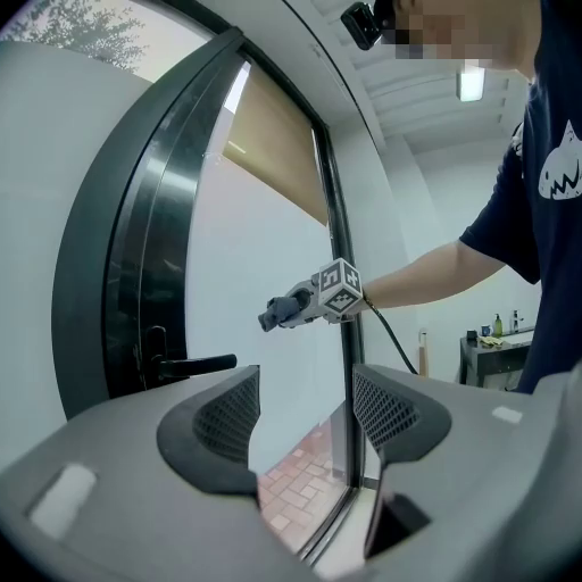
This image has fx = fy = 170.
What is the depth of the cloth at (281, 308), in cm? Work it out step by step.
Actual size ≈ 10.4 cm
Endpoints: (259, 322), (298, 298)
Size in the image = sqrt((298 - 259)^2 + (322 - 298)^2) = 46 px
Depth = focal length * actual size / size in the image = 170 * 10.4 / 46 = 38.4 cm
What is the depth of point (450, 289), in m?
0.287
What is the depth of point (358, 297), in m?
0.315
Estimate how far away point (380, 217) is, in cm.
83.4
